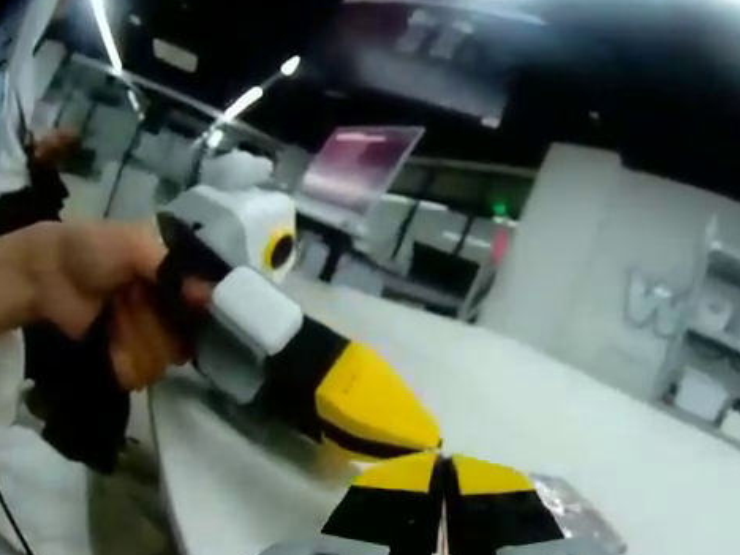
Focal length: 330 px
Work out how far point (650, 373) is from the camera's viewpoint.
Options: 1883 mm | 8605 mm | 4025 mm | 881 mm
1883 mm
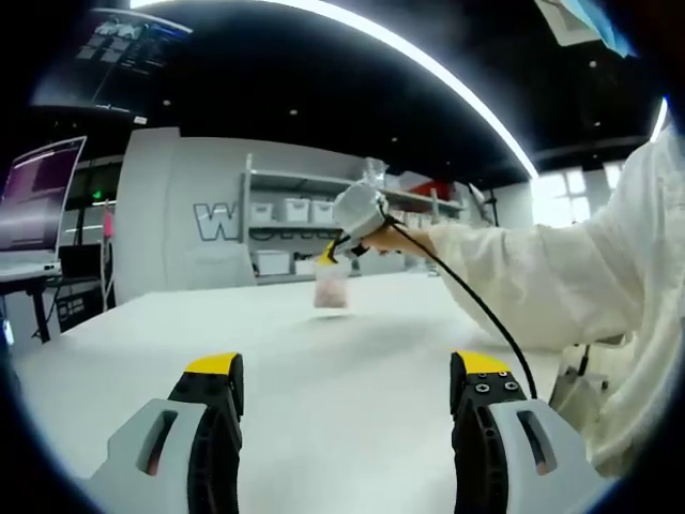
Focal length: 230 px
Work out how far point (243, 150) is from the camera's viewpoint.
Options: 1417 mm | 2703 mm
2703 mm
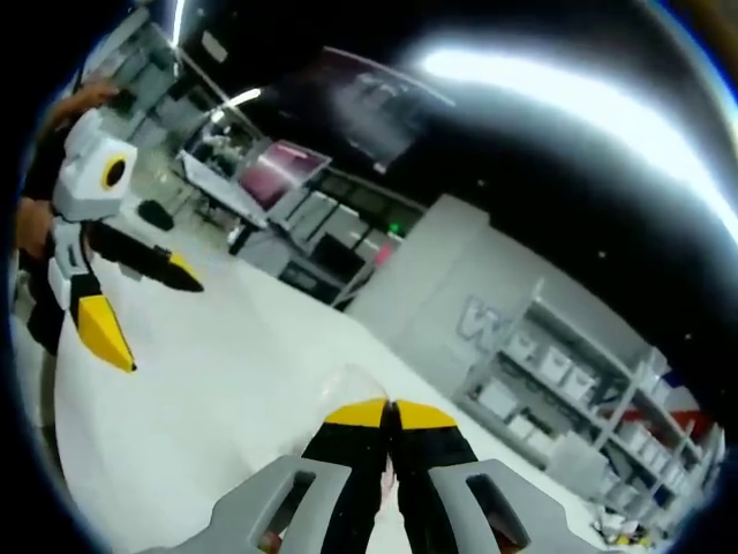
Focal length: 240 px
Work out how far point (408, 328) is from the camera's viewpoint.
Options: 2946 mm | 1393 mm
2946 mm
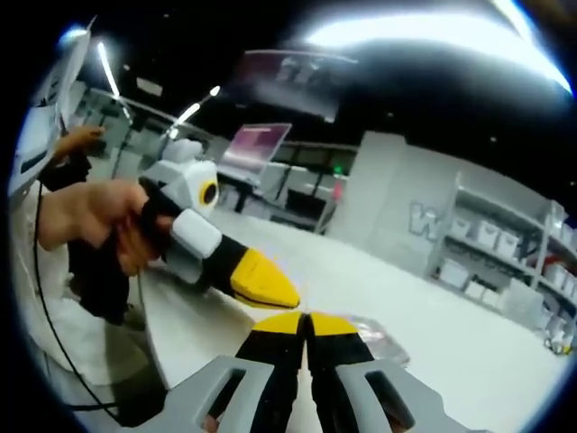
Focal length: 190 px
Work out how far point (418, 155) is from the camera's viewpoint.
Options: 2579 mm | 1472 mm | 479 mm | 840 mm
2579 mm
